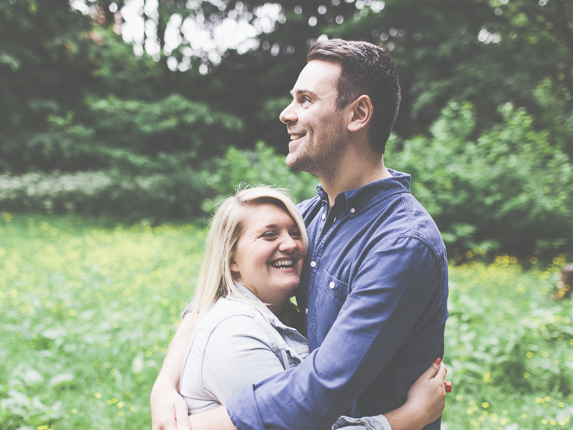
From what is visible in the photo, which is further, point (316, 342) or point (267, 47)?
point (267, 47)

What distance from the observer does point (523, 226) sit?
27.0ft

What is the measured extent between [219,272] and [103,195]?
40.8 ft

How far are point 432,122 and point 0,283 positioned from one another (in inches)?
492

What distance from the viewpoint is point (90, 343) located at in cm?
394

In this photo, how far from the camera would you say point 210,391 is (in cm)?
144

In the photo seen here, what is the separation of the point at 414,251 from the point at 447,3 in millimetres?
15181

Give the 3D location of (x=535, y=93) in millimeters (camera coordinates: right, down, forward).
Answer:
(6047, -2957, 9871)

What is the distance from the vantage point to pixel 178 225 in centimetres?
1213

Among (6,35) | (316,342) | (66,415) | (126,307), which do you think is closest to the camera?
(316,342)

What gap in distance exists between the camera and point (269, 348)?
1407mm

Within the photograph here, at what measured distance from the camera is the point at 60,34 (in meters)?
12.3

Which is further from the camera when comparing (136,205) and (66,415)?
(136,205)

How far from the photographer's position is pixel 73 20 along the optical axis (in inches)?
502

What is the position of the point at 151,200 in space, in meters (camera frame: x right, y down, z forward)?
(-4.38, -0.48, 12.76)

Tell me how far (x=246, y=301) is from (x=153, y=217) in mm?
11770

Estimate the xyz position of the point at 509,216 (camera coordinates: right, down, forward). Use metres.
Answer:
(4.56, 0.04, 8.31)

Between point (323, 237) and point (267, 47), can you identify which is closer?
point (323, 237)

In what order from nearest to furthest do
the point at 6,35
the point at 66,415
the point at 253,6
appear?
the point at 66,415
the point at 6,35
the point at 253,6

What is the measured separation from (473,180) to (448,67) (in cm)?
652

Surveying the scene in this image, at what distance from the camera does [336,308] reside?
140 centimetres

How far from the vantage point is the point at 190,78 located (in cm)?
1453

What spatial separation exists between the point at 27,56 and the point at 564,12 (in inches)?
610
